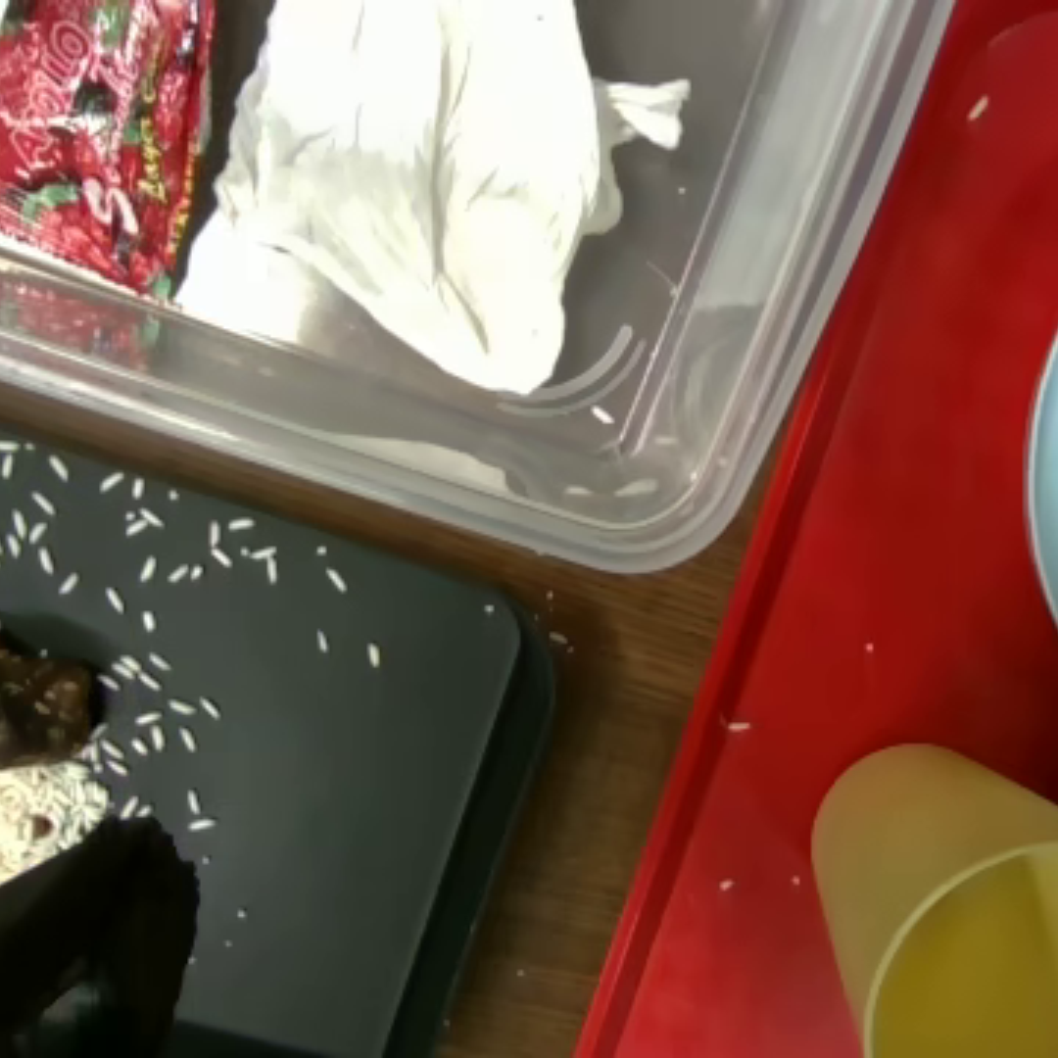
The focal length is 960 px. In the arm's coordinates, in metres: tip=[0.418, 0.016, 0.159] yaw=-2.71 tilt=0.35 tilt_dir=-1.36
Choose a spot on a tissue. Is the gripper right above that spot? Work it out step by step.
Tissue: at (427, 177)
Spot straight below the gripper: (598, 583)
Gap right in the image ≈ -0.040 m
Gap up in the image ≈ 0.100 m
Image right, in the arm's axes = (cos(yaw), sin(yaw)) = (cos(-2.71), sin(-2.71)) = (-0.908, -0.418)
Image up, in the arm's axes = (-sin(yaw), cos(yaw)) = (0.418, -0.908)
Move = gap right × image right + gap up × image up = -0.040 × (-0.908, -0.418) + 0.100 × (0.418, -0.908) = (0.078, -0.074) m
Target = tip + move = (0.418, 0.016) + (0.078, -0.074) = (0.496, -0.058) m
Distance to move = √(0.078² + (-0.074)²) = 0.108 m
Lined up (within 0.02 m)? 0.108 ≥ 0.02, so no
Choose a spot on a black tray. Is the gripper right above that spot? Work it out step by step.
Black tray: at (321, 794)
Spot straight below the gripper: (598, 583)
Gap right in the image ≈ -0.075 m
Gap up in the image ≈ -0.058 m
Image right, in the arm's axes = (cos(yaw), sin(yaw)) = (cos(-2.71), sin(-2.71)) = (-0.908, -0.418)
Image up, in the arm's axes = (-sin(yaw), cos(yaw)) = (0.418, -0.908)
Move = gap right × image right + gap up × image up = -0.075 × (-0.908, -0.418) + (-0.058) × (0.418, -0.908) = (0.044, 0.084) m
Target = tip + move = (0.418, 0.016) + (0.044, 0.084) = (0.462, 0.100) m
Distance to move = √(0.044² + 0.084²) = 0.095 m
Lined up (within 0.02 m)? 0.095 ≥ 0.02, so no
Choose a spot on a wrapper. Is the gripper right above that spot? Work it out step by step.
Wrapper: at (77, 119)
Spot straight below the gripper: (598, 583)
Gap right in the image ≈ -0.121 m
Gap up in the image ≈ 0.113 m
Image right, in the arm's axes = (cos(yaw), sin(yaw)) = (cos(-2.71), sin(-2.71)) = (-0.908, -0.418)
Image up, in the arm's axes = (-sin(yaw), cos(yaw)) = (0.418, -0.908)
Move = gap right × image right + gap up × image up = -0.121 × (-0.908, -0.418) + 0.113 × (0.418, -0.908) = (0.157, -0.052) m
Target = tip + move = (0.418, 0.016) + (0.157, -0.052) = (0.575, -0.036) m
Distance to move = √(0.157² + (-0.052)²) = 0.165 m
Lined up (within 0.02 m)? 0.165 ≥ 0.02, so no
